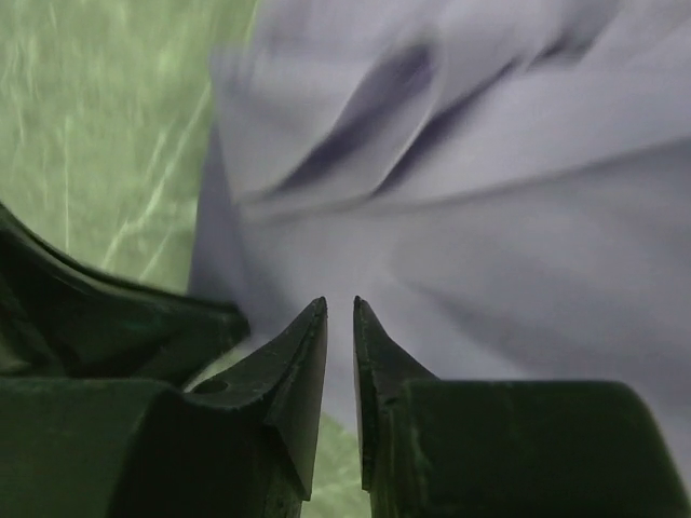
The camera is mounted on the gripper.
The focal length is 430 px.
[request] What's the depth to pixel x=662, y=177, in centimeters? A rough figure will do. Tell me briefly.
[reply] The distance from the camera to pixel x=662, y=177 is 14 cm.
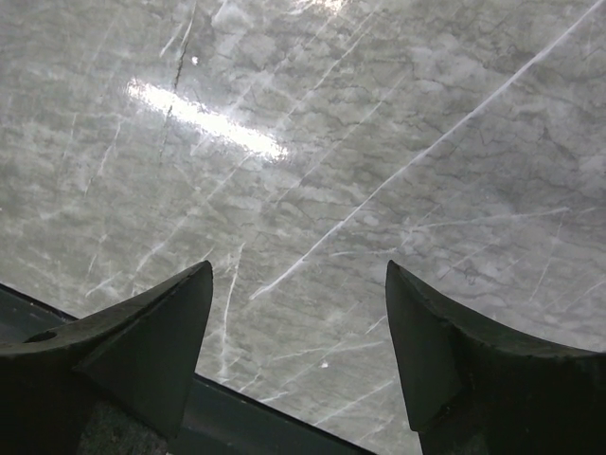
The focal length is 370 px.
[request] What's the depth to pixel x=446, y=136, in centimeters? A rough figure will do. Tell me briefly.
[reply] The distance from the camera to pixel x=446, y=136 is 22 cm.
